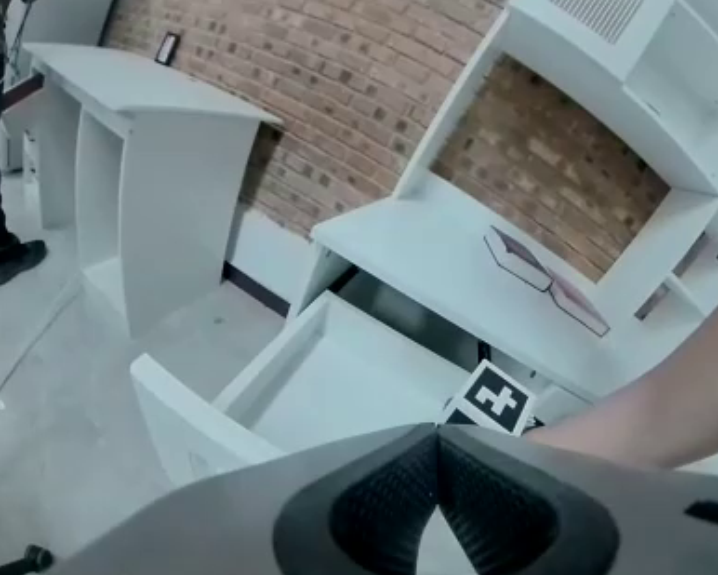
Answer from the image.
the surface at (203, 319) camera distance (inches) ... 44.2
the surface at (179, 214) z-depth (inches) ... 33.2
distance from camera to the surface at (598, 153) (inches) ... 24.7
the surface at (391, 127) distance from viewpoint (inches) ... 33.8
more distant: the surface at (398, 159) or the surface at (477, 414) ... surface at (398, 159)
